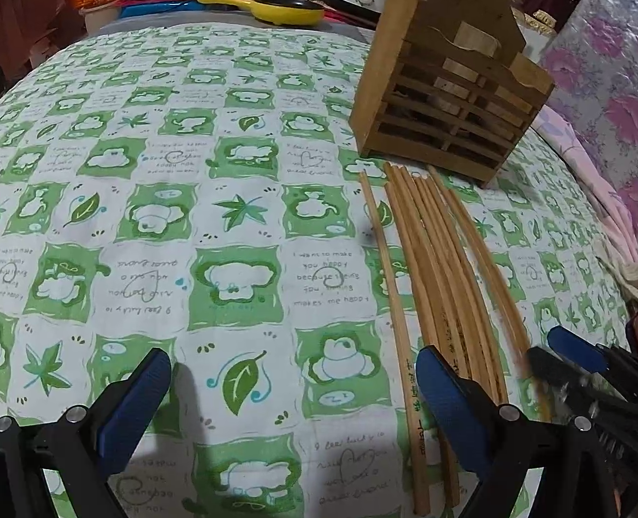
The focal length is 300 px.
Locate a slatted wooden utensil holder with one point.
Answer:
(451, 93)

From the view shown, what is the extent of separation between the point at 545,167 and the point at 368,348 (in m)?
0.452

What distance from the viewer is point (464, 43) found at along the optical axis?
0.178 m

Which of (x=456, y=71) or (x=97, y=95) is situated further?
(x=97, y=95)

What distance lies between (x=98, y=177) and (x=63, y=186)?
2.8 cm

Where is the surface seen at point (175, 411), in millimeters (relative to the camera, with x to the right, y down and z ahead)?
(-57, 62, 102)

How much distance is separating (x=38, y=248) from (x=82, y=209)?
0.121ft

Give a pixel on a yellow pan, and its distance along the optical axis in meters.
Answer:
(273, 9), 0.423 meters

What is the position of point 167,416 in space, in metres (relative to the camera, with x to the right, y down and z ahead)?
(-0.060, 0.064, 0.099)

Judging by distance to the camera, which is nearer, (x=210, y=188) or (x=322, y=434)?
(x=322, y=434)

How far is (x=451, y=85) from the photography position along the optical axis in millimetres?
180

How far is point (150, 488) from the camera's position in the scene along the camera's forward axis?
7.9cm

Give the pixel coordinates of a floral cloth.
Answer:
(628, 77)

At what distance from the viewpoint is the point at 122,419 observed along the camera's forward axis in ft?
0.206

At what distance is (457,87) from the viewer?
7.15 inches

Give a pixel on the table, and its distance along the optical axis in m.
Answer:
(47, 274), 0.111 m

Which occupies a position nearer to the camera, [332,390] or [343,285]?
[332,390]

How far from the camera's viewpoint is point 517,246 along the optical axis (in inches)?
8.94

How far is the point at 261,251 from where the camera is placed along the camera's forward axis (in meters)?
0.156

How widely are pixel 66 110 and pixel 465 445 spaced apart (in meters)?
0.359

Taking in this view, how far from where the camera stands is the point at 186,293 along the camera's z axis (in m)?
0.132
